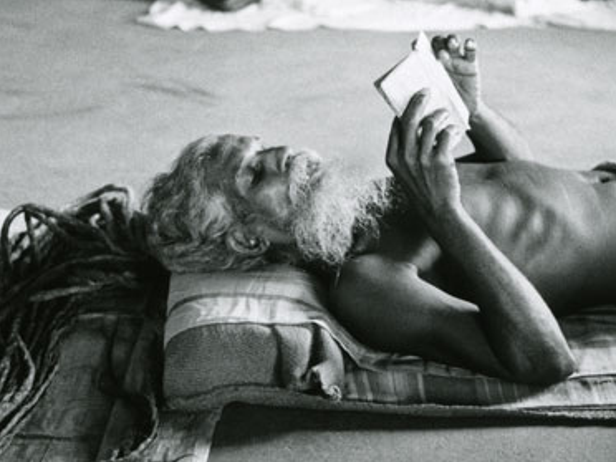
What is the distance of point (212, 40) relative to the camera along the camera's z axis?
15.4ft

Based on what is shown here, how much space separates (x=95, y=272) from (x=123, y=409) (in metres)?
0.48

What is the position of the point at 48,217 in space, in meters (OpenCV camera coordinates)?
(-0.68, -0.03, 2.70)

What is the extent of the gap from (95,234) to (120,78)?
174cm

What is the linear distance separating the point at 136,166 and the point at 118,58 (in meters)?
1.11

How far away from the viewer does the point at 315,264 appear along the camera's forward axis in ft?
7.77

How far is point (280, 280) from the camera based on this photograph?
2314 mm

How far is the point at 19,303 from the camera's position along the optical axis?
8.12 feet

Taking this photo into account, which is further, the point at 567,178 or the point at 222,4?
the point at 222,4

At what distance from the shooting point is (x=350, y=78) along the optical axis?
13.9ft

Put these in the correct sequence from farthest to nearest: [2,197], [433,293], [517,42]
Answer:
[517,42] > [2,197] > [433,293]

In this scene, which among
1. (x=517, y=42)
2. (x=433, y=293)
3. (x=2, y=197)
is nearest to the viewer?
(x=433, y=293)

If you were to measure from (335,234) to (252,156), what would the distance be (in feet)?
0.83

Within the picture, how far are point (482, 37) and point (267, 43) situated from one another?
38.6 inches

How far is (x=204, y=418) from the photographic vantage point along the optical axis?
225 centimetres

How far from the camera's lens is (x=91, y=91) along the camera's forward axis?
13.6 ft

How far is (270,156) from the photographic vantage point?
225 cm

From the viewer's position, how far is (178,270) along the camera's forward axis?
7.80 ft

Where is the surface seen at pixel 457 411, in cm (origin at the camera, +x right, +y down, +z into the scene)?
(33, 40, 223)

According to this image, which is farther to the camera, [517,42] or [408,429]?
[517,42]

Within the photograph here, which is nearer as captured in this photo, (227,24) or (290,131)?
(290,131)

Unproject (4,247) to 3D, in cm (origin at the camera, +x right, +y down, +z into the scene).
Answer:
(-78, 4, 265)

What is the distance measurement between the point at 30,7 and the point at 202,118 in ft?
5.48
